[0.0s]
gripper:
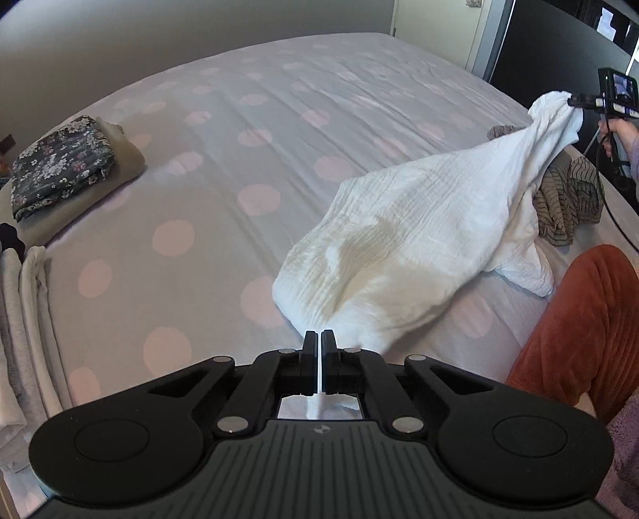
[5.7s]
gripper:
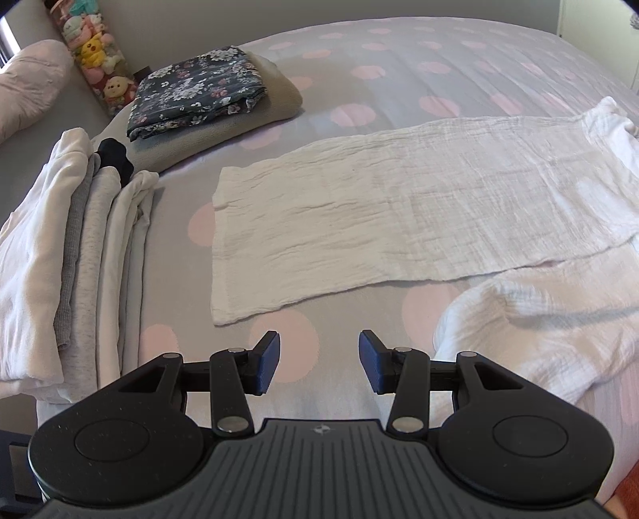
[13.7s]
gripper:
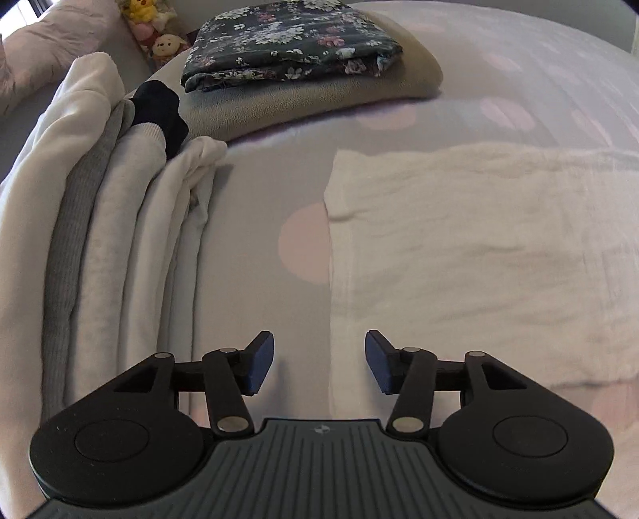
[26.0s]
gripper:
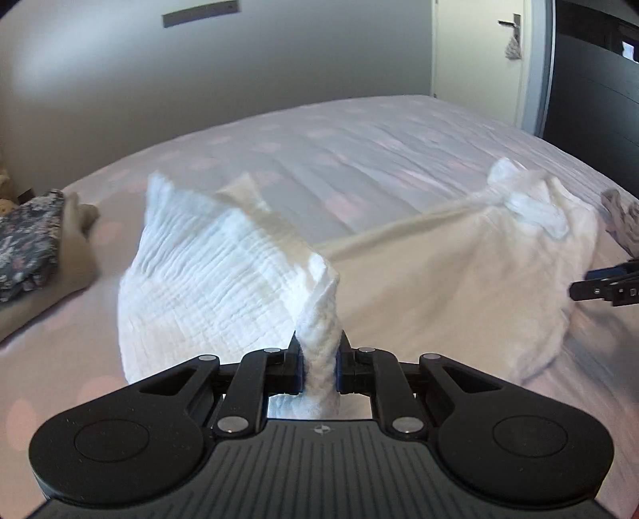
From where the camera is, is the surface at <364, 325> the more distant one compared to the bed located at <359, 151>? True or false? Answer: False.
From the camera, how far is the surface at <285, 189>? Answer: Roughly 48.2cm.
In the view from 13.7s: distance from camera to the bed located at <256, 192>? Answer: Roughly 27.4cm.
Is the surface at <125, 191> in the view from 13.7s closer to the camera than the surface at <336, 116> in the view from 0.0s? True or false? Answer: True.
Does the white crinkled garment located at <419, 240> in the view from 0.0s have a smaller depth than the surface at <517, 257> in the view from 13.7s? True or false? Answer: False.
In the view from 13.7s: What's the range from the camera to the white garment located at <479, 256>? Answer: Roughly 20.2cm.
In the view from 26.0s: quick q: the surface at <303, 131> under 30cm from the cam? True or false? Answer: False.
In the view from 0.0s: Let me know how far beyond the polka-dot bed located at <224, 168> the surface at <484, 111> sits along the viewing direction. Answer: Roughly 22.4cm.
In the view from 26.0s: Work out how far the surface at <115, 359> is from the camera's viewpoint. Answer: Roughly 25.9cm.
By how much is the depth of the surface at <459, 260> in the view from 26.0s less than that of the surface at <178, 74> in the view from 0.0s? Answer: 44.6cm.
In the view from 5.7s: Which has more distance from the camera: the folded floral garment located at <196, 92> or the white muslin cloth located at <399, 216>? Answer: The folded floral garment.
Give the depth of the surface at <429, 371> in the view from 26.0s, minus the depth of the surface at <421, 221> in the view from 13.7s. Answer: -14.0cm.
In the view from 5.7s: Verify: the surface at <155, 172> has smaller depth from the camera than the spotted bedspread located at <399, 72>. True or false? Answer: True.
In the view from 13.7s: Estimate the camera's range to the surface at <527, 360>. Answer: Roughly 16.0cm.
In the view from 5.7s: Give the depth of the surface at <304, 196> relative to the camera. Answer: Roughly 36.0cm.
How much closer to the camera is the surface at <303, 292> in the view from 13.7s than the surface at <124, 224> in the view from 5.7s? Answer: 9.5cm.
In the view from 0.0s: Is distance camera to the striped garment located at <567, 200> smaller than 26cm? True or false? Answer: False.
